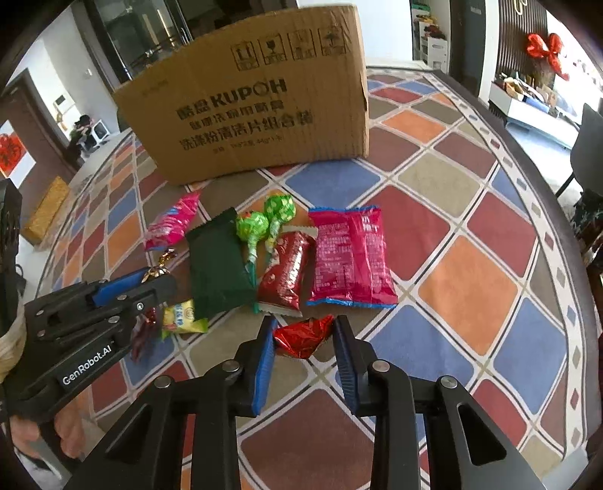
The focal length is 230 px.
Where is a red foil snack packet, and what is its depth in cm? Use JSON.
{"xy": [298, 339], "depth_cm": 10.4}
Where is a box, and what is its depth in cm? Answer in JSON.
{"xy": [271, 89], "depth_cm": 14.3}
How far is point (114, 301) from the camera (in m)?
0.10
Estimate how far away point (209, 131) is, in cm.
17.8
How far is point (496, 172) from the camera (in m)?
0.17
